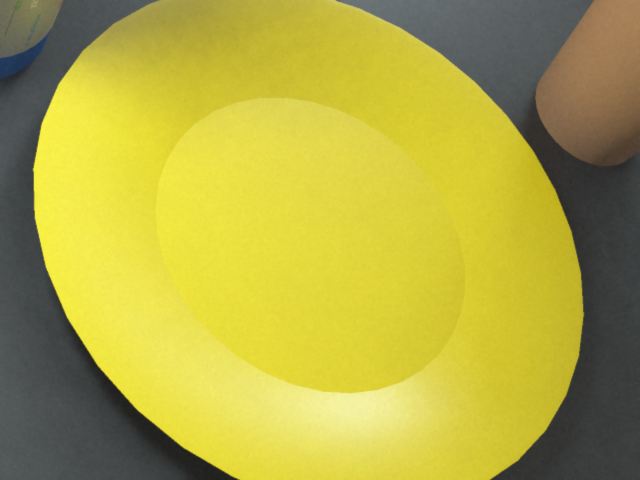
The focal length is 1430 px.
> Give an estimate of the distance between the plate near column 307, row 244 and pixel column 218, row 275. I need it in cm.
4.3 centimetres
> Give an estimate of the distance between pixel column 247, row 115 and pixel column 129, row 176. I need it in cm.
6.7 centimetres
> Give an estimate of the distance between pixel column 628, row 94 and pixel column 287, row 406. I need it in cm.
21.2 centimetres
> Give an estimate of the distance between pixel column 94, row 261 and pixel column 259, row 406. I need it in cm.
8.0 centimetres
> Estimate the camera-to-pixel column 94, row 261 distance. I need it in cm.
51.9 centimetres
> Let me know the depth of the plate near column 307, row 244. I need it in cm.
57.2 centimetres
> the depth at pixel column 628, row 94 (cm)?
61.8 centimetres
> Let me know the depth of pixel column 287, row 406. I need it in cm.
52.7 centimetres
